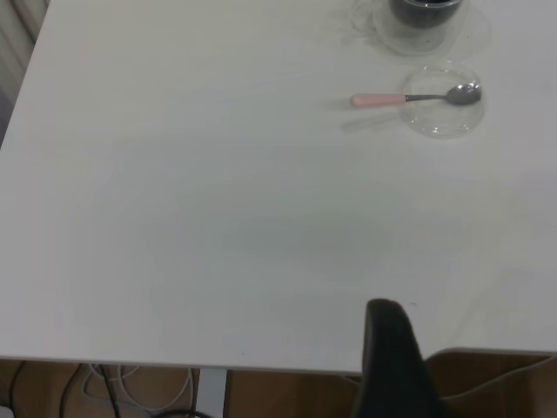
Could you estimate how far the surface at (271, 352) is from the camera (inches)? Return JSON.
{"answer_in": 17.8}
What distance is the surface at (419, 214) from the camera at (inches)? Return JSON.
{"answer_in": 19.7}
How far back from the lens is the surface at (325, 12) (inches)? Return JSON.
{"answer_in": 24.1}
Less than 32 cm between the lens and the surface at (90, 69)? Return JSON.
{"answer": false}
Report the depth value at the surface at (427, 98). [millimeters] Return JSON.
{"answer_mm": 554}
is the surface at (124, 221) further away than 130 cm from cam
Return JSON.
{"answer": false}
